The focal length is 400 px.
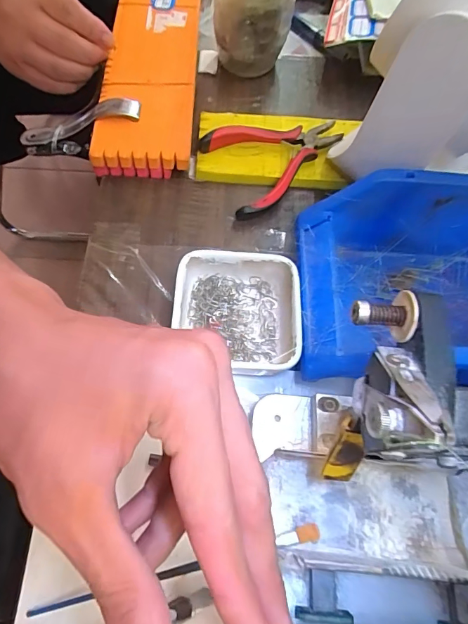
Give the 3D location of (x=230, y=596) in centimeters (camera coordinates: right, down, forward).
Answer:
(-0.1, 8.2, 11.6)

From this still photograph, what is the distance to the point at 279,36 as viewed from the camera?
0.369m

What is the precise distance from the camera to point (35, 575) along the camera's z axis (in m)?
0.219

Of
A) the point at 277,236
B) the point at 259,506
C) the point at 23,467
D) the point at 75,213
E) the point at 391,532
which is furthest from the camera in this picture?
the point at 75,213

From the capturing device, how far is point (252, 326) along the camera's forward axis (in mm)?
282

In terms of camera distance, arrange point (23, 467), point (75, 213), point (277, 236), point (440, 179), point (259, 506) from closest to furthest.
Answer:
1. point (23, 467)
2. point (259, 506)
3. point (440, 179)
4. point (277, 236)
5. point (75, 213)

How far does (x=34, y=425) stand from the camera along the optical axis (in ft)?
0.372

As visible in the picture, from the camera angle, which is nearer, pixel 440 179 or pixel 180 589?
pixel 180 589

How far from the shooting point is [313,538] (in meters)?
0.216

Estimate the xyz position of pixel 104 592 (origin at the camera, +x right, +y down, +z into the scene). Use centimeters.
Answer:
(-3.7, 7.9, 11.0)

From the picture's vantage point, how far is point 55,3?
32.3 cm

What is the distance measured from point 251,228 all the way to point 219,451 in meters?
0.236

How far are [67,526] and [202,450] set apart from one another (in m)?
0.043

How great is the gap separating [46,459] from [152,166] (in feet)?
0.888

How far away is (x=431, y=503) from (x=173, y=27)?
454mm

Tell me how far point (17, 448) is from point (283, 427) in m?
0.164

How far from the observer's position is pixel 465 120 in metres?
0.224

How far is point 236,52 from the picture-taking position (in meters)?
0.375

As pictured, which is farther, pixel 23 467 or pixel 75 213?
pixel 75 213

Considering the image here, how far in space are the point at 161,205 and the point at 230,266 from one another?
9.0cm

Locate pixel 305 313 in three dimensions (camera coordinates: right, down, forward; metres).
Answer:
(0.044, 0.001, 0.262)

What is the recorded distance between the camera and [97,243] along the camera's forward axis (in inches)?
12.06

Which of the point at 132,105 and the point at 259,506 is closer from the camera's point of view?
the point at 259,506
